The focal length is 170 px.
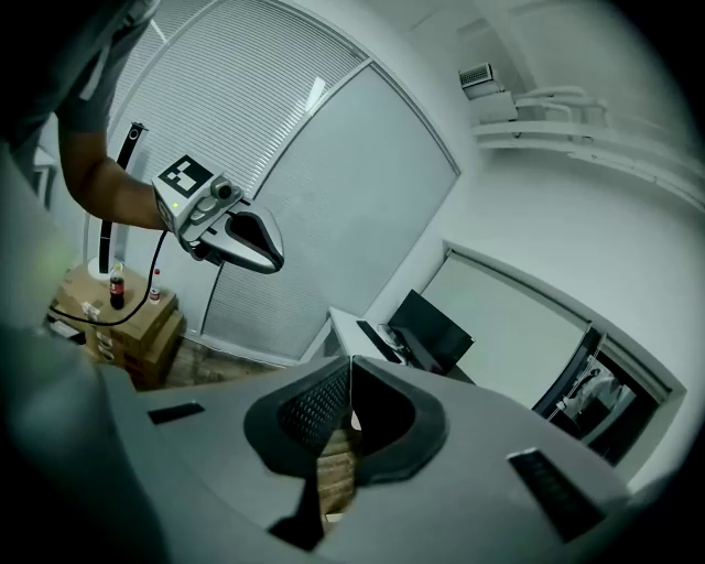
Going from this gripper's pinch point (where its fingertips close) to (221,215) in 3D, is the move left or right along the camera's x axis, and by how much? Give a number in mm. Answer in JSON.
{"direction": "left", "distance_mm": 168}

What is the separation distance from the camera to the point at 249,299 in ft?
3.365

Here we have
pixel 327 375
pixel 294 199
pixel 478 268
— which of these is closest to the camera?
pixel 327 375

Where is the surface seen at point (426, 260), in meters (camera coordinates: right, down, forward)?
(0.684, -0.166, 1.451)

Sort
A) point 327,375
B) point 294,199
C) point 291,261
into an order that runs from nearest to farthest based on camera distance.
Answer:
point 327,375 → point 294,199 → point 291,261

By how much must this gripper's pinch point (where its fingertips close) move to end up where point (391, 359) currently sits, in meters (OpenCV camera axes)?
(0.269, 0.493, 0.930)

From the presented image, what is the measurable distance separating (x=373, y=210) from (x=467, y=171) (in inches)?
42.77

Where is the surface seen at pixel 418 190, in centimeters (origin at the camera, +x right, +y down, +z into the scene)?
(50.0, -67.7, 113.6)

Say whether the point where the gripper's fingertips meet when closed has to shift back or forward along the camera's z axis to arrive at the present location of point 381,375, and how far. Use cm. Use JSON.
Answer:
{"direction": "back", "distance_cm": 2.4}

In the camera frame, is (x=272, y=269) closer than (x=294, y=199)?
Yes

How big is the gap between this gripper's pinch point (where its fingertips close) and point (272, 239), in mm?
169

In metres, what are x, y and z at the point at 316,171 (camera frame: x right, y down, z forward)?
(-0.208, -0.624, 0.858)

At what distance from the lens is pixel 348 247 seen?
3.716 ft

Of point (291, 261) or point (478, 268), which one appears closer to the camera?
point (291, 261)

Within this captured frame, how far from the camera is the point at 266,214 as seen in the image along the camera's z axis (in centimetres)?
21.3

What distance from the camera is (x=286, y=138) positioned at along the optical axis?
2.311 feet

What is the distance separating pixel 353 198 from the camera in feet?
3.289

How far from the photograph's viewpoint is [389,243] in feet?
4.070

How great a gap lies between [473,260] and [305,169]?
57.81 inches

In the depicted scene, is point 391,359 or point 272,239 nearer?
point 272,239

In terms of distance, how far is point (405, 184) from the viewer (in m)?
1.083

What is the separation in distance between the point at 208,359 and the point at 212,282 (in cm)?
60.4

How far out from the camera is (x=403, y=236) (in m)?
1.261

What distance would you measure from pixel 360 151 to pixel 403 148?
33.7 centimetres

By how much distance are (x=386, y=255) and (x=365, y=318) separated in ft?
1.970

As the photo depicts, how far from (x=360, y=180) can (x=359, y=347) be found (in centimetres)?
105.4

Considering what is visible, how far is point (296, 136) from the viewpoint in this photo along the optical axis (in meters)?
0.732
